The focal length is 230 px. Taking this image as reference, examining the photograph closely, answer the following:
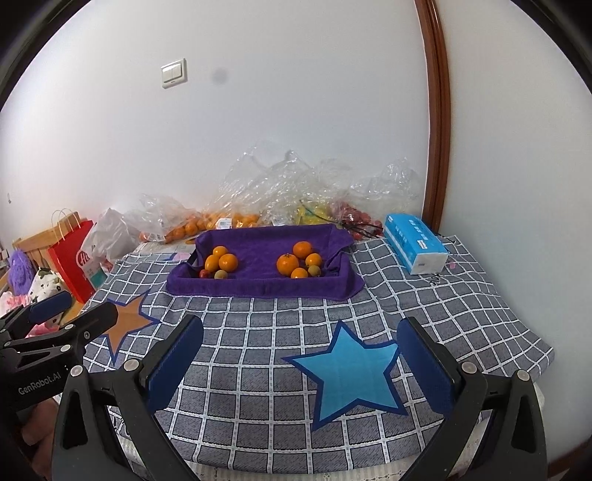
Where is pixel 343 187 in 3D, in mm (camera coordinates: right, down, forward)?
(110, -164, 562)

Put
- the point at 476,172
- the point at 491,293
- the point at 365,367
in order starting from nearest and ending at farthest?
the point at 365,367, the point at 491,293, the point at 476,172

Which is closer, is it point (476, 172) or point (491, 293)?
point (491, 293)

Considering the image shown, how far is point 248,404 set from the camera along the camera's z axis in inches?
9.12

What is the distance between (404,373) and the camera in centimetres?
24.6

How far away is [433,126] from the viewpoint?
540mm

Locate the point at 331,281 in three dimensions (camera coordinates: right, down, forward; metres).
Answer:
(0.053, 0.049, 0.382)

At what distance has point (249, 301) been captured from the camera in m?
0.394

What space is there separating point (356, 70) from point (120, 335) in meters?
0.850

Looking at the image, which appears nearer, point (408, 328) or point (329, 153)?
point (408, 328)

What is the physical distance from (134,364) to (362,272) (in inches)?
16.85

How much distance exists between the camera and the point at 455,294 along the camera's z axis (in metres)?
0.351

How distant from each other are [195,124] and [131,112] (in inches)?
10.72

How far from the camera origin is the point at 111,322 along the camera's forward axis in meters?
0.116

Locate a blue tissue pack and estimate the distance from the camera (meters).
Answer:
[414,244], 0.405 meters

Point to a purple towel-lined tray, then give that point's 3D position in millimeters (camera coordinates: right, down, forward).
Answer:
(259, 289), at (-71, 65, 393)

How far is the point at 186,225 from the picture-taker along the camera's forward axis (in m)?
0.624

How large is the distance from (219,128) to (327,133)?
0.317 metres

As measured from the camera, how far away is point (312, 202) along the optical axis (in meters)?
0.566
